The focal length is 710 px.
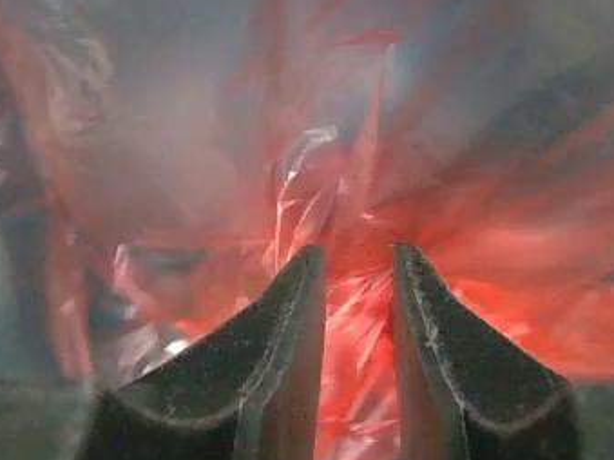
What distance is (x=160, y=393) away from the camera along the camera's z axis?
7.6cm

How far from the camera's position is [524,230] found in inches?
6.15

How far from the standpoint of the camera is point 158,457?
4.2 centimetres

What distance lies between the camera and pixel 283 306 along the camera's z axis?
107 millimetres

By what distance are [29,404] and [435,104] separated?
132mm

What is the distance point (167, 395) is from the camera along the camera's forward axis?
0.246ft

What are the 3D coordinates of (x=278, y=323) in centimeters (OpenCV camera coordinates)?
(-0.4, 1.3, 10.0)

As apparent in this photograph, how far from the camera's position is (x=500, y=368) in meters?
0.08

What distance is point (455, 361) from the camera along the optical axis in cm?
8.5

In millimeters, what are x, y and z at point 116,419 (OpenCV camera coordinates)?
(-9, 9, 35)

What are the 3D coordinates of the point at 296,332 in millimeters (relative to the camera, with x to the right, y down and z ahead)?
(-1, 14, 100)

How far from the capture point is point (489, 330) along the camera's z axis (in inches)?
3.79

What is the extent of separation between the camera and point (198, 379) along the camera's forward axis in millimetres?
81
